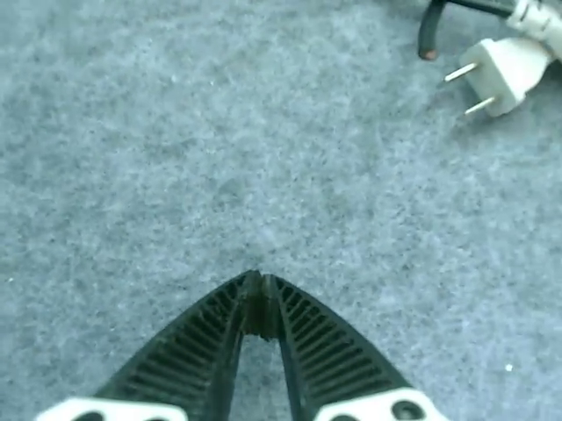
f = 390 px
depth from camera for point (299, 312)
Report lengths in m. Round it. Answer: 0.10 metres
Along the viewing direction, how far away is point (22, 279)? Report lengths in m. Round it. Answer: 0.13 metres
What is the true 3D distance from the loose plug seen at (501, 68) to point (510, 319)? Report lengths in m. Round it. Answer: 0.08 metres
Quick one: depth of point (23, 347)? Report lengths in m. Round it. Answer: 0.13 metres
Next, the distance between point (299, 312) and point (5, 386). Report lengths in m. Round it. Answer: 0.10 metres
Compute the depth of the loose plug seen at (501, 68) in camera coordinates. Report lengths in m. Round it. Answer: 0.13 metres
